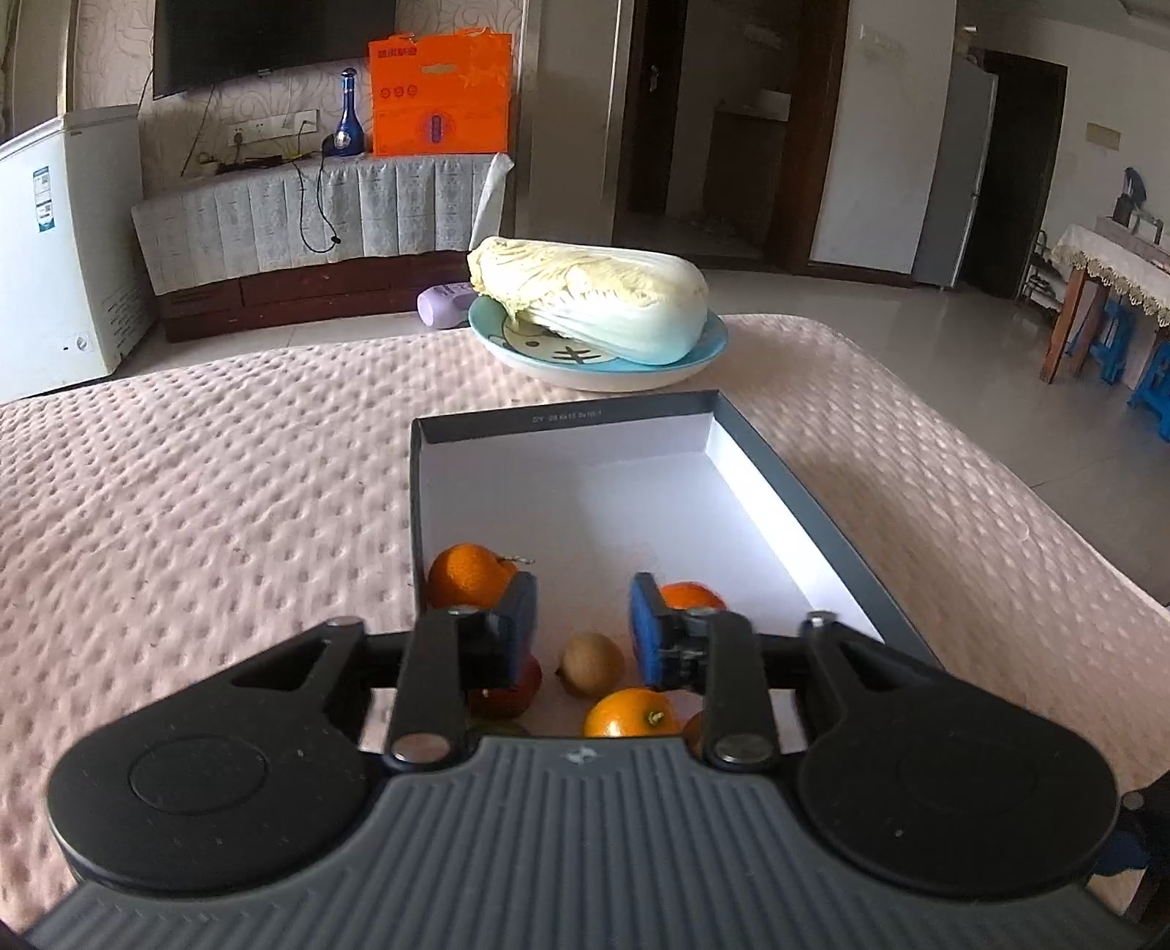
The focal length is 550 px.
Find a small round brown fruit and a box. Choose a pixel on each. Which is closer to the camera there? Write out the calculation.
Small round brown fruit: pixel (591, 668), depth ≈ 18.8 cm
Box: pixel (667, 486), depth ≈ 30.1 cm
Comparison: 18.8 < 30.1
Closer: small round brown fruit
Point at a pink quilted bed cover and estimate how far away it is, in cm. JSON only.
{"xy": [184, 519], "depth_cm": 25.0}
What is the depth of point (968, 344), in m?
2.113
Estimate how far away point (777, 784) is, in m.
0.053
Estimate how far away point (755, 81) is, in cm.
276.7
